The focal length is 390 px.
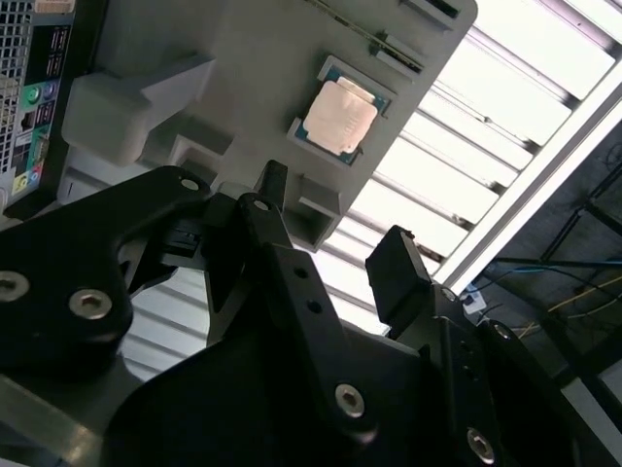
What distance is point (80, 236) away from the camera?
0.240 feet

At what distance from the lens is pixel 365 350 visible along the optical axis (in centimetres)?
8.4

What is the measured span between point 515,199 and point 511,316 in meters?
1.289

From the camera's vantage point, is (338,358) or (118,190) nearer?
(338,358)

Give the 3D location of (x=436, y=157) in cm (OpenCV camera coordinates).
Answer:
(10.1, -5.9, 30.6)

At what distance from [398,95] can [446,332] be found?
222 mm

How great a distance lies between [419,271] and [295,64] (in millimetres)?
196

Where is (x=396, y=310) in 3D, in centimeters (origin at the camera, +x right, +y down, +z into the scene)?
(2.9, 2.6, 12.8)

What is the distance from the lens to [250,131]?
0.291m

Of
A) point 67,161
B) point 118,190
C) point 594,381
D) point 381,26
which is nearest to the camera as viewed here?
point 118,190

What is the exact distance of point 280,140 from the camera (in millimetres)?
294

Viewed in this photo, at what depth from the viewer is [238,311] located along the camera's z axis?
95 mm

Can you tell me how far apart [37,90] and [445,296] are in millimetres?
276

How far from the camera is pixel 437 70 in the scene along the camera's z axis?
0.267 m

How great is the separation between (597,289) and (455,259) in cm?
134.1

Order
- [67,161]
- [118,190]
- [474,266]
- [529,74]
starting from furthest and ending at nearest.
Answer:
1. [474,266]
2. [67,161]
3. [529,74]
4. [118,190]

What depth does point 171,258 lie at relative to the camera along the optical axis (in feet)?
0.331

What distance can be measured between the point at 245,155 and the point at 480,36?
188mm

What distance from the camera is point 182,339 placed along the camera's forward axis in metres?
0.407

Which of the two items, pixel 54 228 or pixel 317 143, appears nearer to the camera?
pixel 54 228

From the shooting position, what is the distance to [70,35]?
0.822 feet

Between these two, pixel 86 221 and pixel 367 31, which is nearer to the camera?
pixel 86 221

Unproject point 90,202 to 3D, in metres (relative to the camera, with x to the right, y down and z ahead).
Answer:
(-0.047, -0.006, 0.082)
